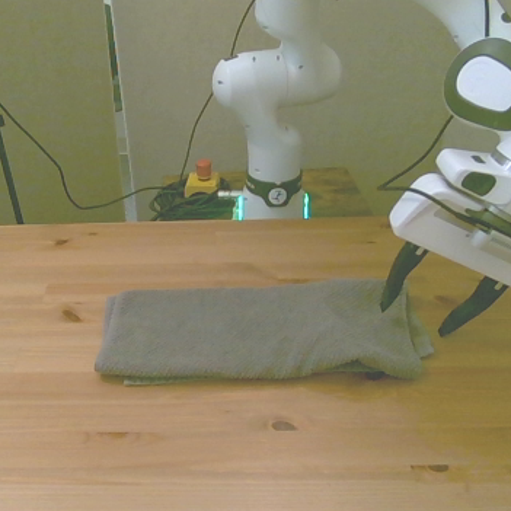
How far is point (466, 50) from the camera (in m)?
0.61
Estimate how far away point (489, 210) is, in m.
0.61
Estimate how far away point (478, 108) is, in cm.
59.6
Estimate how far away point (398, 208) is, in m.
0.64
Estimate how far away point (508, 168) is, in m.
0.59
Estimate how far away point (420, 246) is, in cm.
65.4
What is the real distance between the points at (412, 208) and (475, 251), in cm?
9.3
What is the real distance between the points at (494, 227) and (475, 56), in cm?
18.4
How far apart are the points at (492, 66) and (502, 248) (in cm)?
19.6
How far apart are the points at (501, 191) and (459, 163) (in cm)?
5.0
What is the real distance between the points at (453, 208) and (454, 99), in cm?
11.7
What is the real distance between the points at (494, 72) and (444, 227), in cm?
16.6
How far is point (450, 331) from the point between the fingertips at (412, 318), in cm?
4.7
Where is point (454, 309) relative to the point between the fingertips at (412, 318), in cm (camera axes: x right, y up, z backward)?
5.0, 1.1, 0.5
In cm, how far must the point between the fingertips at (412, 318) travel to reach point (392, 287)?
6.1
